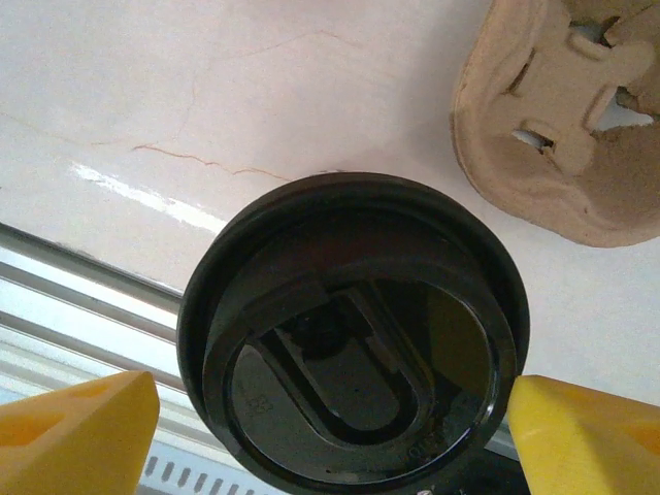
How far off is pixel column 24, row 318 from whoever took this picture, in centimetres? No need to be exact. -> About 22 cm
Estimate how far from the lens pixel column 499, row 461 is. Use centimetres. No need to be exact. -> About 25 cm
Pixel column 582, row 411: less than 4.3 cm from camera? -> No
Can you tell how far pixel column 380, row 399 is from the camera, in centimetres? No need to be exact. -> About 10 cm
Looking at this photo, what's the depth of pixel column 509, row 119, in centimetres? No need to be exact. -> About 17 cm
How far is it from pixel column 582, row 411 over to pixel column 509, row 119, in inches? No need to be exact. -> About 5 in
